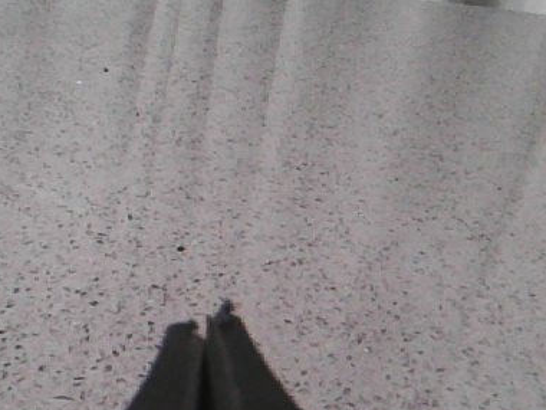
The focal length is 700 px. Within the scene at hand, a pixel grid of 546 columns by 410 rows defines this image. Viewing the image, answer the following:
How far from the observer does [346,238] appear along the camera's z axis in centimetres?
28.3

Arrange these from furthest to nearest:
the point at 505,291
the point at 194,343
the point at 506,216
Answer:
the point at 506,216, the point at 505,291, the point at 194,343

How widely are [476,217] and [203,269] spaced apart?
0.426ft

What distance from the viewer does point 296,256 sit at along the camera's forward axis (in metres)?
0.27

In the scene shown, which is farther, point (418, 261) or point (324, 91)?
point (324, 91)

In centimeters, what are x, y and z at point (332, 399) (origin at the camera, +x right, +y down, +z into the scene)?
(1.7, 5.6, 20.9)

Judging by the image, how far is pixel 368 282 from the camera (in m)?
0.26

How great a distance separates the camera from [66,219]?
262mm

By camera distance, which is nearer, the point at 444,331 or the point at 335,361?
the point at 335,361

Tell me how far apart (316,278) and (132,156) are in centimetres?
10.9

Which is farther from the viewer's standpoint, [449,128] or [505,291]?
[449,128]

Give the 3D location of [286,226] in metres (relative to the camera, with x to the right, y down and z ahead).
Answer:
(0.005, 0.009, 0.284)

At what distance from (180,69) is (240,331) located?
324 mm

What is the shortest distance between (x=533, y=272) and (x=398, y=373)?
90 millimetres

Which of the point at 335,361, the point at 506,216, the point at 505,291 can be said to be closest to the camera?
the point at 335,361

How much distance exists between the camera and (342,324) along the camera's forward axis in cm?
23.8

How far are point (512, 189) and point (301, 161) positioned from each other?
100mm

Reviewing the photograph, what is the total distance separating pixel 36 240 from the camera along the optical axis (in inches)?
9.76

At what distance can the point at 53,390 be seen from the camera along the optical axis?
19.3 centimetres

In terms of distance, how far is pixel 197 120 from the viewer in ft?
1.17

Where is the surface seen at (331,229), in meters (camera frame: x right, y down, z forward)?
(0.023, 0.010, 0.287)

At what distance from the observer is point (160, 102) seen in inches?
14.48

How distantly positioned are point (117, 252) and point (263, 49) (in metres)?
0.25
